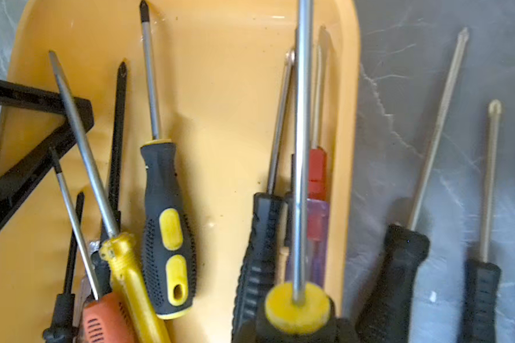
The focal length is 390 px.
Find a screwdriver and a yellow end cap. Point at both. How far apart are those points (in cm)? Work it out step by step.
Screwdriver: pixel (385, 318), depth ≈ 17.3 cm
Yellow end cap: pixel (292, 318), depth ≈ 7.9 cm
Offset across the image ≈ 6.3 cm
Depth offset = 17.3 − 7.9 = 9.4 cm
Total distance = √(offset across the image² + depth offset²) = √(6.3² + 9.4²) = 11.3 cm
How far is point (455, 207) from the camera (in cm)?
19.2
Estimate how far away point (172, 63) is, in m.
0.23
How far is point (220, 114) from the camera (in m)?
0.22
